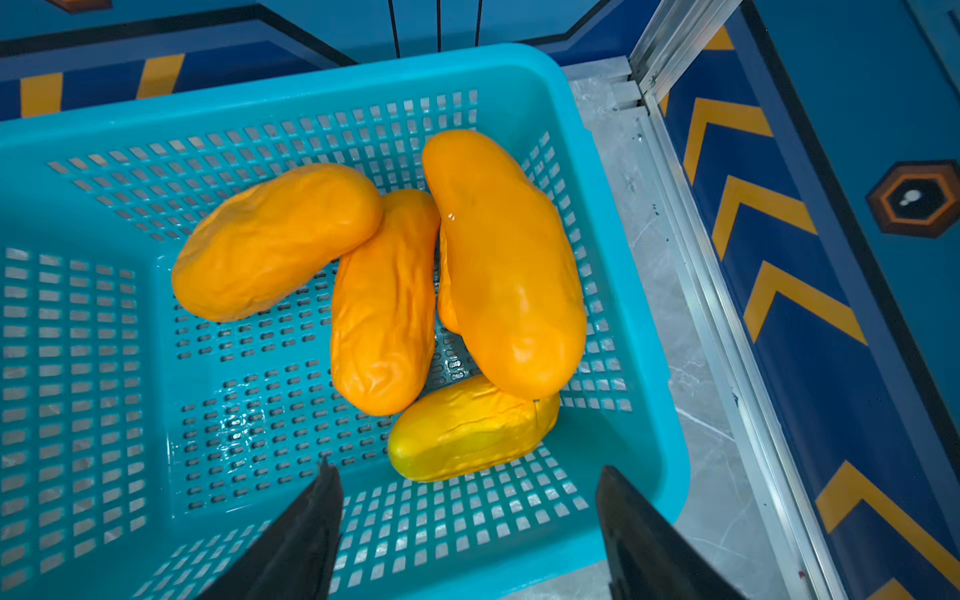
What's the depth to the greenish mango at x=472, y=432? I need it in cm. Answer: Around 21 cm.
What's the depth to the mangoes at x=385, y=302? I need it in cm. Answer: Around 21 cm.
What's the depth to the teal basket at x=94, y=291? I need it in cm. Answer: Around 22 cm.
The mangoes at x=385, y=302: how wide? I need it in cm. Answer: Around 7 cm.
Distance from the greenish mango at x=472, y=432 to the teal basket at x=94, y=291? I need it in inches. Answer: Around 10 in.
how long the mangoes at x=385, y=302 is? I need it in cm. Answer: Around 14 cm.
